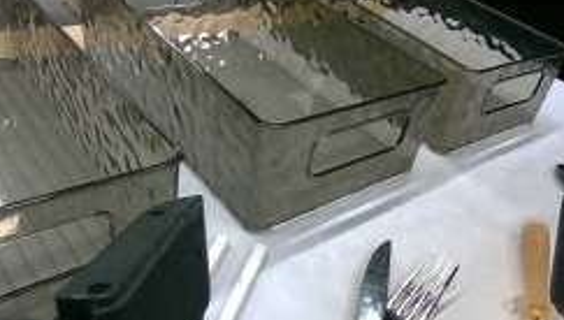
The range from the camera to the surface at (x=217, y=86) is 0.282 metres.
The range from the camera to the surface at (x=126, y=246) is 0.078 metres.
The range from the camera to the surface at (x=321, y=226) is 0.314 metres.
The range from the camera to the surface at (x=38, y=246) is 0.270 metres.
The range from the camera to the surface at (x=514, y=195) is 0.369 metres.
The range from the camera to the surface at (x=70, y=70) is 0.315 metres.
